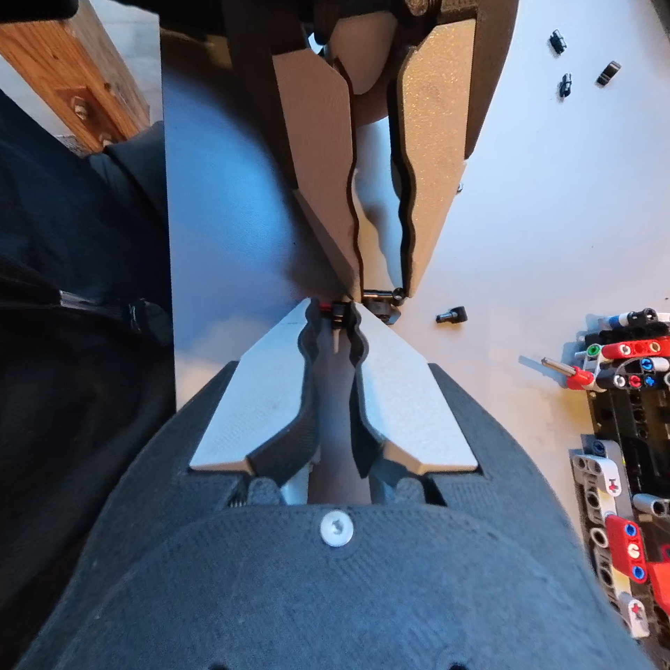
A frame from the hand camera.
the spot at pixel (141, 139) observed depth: 0.297 m
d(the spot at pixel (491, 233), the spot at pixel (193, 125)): 0.196 m
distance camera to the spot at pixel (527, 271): 0.171 m
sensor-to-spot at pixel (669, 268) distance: 0.179 m
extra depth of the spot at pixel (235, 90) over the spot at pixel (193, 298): 0.030 m
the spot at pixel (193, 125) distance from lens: 0.174 m
